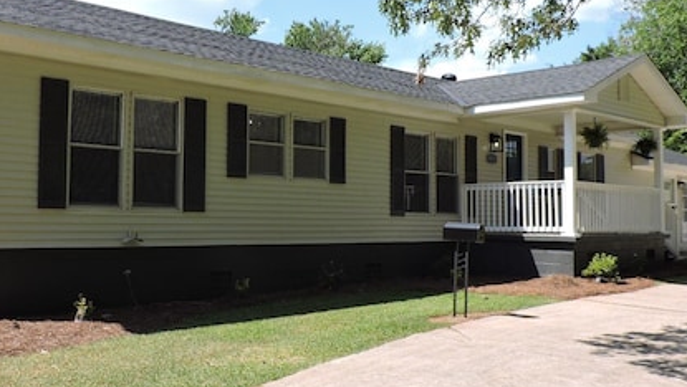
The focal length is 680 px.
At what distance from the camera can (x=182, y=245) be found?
32.8 feet

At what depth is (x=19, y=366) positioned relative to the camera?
20.0 feet

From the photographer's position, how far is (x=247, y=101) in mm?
10922

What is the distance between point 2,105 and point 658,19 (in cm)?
3354

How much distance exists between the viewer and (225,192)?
34.7 ft

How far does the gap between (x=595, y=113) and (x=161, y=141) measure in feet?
28.4

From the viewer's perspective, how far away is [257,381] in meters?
5.54

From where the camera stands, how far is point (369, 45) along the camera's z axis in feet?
141

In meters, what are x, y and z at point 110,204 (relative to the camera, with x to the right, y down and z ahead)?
(-3.28, 0.15, 9.27)

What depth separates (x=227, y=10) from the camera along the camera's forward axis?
145 ft

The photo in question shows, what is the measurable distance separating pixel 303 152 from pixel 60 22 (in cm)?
475

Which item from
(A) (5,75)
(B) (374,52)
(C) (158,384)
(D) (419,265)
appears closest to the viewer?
(C) (158,384)

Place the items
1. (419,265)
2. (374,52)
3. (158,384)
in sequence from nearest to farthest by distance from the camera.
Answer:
1. (158,384)
2. (419,265)
3. (374,52)

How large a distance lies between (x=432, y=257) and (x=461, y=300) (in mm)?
3719

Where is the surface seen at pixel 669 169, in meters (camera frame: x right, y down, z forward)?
(9.55, -0.72, 20.73)

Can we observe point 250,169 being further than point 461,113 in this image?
No

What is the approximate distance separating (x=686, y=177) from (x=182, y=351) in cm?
1973

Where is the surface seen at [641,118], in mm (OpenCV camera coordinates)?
(6458, -1650, 15259)

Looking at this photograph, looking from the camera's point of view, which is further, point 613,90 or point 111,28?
point 613,90

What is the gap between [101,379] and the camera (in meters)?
5.53

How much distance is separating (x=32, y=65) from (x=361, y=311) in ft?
17.9

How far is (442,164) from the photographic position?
575 inches

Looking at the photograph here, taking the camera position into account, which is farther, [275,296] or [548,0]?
[275,296]
